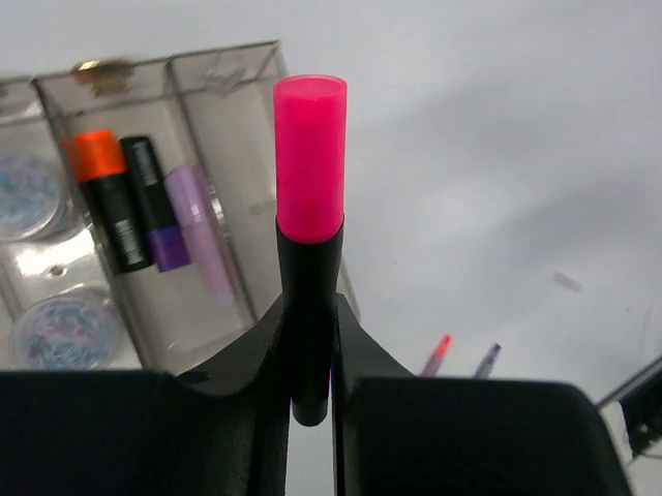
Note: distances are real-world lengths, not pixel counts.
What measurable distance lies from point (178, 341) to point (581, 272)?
48.5 cm

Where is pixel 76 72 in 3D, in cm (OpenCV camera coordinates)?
(-16.1, -11.3, 25.3)

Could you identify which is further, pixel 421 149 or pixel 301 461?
pixel 421 149

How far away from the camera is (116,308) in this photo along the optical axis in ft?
0.896

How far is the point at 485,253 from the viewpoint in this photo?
0.452m

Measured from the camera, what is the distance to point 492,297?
45.6 centimetres

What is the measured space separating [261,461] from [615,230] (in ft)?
2.043

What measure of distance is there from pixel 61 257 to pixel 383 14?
14.34 inches

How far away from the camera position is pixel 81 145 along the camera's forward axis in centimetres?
28.8

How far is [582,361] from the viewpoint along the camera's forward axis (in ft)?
1.689

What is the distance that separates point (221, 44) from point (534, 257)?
407mm

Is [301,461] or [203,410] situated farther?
[301,461]

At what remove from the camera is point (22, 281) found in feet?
0.945

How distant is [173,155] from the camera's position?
1.070 feet

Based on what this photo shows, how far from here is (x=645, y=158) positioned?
22.12 inches

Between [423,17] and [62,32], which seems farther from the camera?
[423,17]

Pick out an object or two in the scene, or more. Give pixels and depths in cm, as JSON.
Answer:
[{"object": "purple highlighter", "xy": [174, 222], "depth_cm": 31.1}, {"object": "orange-black highlighter", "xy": [103, 196], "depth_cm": 29.3}]

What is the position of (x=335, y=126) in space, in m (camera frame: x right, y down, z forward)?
(0.001, -0.024, 0.078)
